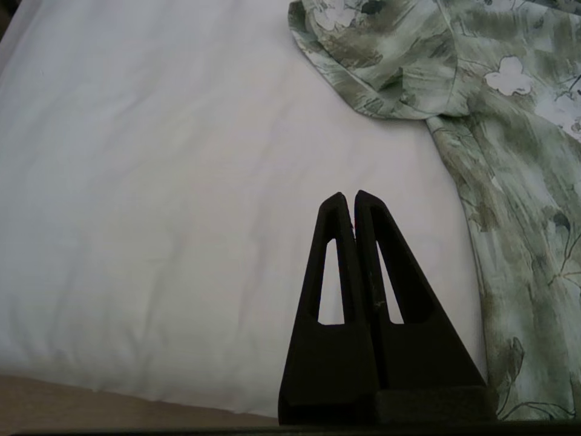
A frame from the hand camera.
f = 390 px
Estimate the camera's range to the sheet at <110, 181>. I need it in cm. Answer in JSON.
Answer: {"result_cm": 31.3}
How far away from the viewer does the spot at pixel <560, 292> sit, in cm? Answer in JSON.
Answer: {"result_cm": 25.0}
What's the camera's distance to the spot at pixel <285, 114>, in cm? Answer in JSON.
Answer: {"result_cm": 32.5}
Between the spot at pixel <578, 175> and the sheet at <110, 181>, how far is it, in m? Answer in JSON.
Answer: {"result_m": 0.353}
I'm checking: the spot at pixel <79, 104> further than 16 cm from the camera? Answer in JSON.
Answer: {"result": true}
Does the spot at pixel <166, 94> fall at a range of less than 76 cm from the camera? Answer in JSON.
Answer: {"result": true}
